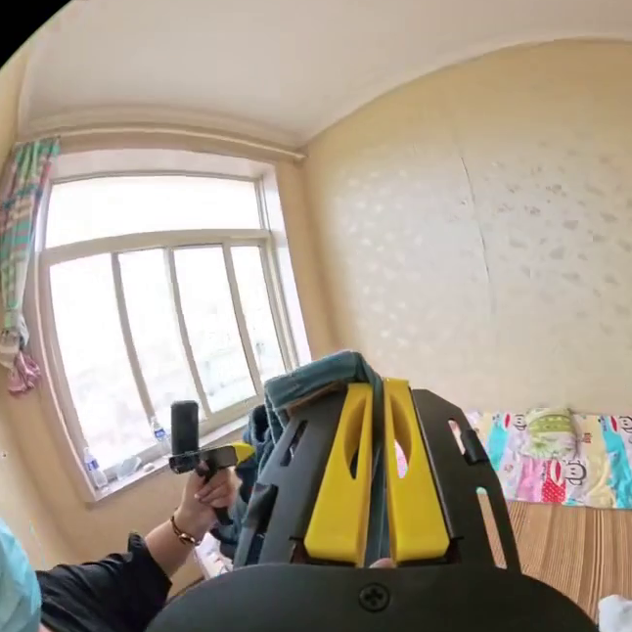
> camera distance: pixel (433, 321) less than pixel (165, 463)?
no
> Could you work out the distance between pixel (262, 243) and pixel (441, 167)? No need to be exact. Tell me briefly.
The distance from pixel (262, 243) to pixel (441, 167) is 1.6 meters.
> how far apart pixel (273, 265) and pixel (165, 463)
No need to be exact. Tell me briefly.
The estimated distance from pixel (165, 463) to pixel (273, 265) is 1.8 meters.
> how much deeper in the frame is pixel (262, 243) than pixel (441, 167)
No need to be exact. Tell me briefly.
From the viewpoint, pixel (262, 243) is farther than pixel (441, 167) by approximately 1.0 meters.
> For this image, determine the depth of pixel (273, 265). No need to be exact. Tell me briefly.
The range from the camera to pixel (273, 265) is 2.6 meters.
